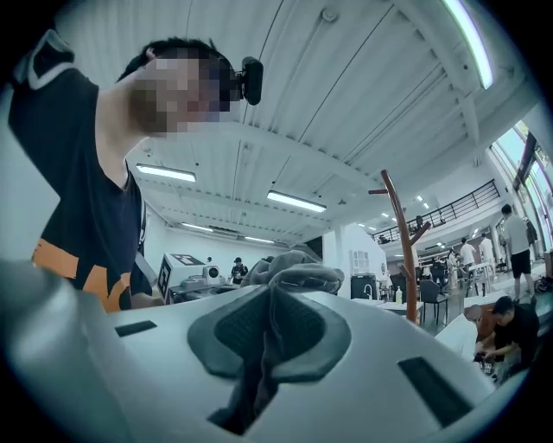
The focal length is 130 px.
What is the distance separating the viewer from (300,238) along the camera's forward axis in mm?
4577

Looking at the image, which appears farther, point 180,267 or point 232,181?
point 232,181

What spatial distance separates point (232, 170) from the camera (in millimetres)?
2248

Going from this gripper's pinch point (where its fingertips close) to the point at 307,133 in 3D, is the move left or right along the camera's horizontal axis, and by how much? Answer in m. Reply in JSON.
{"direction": "right", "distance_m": 0.426}

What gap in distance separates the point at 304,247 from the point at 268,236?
1.42m

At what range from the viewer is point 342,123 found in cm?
130.2

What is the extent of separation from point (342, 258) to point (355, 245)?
899mm

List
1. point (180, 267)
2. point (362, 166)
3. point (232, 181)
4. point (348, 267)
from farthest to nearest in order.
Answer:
point (348, 267) → point (232, 181) → point (362, 166) → point (180, 267)

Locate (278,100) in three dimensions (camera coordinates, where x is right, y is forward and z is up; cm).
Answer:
(3.6, 115.4, 132.0)

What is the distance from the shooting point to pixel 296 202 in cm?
234.0

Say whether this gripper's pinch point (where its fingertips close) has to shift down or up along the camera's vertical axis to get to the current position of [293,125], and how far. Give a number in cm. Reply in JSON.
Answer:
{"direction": "up", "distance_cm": 124.8}

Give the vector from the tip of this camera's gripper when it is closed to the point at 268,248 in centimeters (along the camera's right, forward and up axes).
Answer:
(-26.6, 482.1, -104.3)

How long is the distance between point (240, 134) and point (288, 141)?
63.9 centimetres

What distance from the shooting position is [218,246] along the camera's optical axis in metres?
4.65

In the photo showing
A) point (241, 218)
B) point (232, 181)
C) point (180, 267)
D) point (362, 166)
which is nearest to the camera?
point (180, 267)

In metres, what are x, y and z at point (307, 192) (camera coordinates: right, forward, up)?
(0.681, 2.735, 0.592)

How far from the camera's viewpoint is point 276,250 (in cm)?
485.8

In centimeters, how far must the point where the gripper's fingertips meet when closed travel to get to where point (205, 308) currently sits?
5.6

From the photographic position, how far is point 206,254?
173.81 inches

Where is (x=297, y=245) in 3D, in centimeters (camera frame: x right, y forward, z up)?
(83.5, 482.7, -94.8)

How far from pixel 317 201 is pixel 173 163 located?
3.19m

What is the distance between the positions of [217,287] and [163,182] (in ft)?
12.22

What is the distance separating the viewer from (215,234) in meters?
4.76

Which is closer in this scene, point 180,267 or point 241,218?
point 180,267

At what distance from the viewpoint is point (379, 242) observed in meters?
4.49

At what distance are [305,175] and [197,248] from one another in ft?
14.62

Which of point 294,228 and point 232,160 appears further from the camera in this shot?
point 294,228
